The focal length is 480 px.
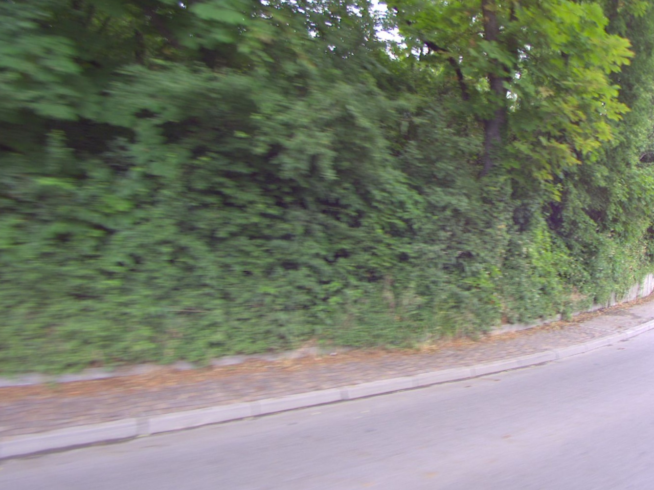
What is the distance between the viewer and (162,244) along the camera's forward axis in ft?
18.4

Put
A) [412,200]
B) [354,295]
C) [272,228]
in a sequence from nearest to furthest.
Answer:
[272,228] < [354,295] < [412,200]

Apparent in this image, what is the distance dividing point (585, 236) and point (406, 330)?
710 centimetres

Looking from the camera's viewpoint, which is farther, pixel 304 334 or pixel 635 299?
pixel 635 299

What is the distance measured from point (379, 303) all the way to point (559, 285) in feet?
18.0

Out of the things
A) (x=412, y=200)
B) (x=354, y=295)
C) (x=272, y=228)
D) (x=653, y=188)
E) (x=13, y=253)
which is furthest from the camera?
(x=653, y=188)

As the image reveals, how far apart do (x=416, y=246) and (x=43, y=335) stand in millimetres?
4927

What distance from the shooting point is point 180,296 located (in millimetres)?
5765

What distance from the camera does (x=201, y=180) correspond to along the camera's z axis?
230 inches

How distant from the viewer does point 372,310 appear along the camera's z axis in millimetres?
7007

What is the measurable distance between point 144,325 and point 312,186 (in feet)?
8.19

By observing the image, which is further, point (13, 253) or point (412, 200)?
point (412, 200)

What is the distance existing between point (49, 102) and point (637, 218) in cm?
1425

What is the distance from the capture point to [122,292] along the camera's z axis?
5.57m

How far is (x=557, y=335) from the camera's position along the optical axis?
26.7 feet

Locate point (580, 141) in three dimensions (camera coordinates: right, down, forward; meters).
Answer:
(4.30, -1.68, 7.81)

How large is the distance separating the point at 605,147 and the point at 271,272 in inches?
358

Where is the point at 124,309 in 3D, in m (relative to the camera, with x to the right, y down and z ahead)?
(-2.09, 0.65, 5.28)

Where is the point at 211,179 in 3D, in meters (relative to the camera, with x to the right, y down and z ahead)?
(-1.33, -0.74, 5.85)

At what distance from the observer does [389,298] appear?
717cm

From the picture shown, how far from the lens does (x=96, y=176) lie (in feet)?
17.6

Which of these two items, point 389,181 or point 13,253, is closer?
point 13,253

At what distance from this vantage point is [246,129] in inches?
215
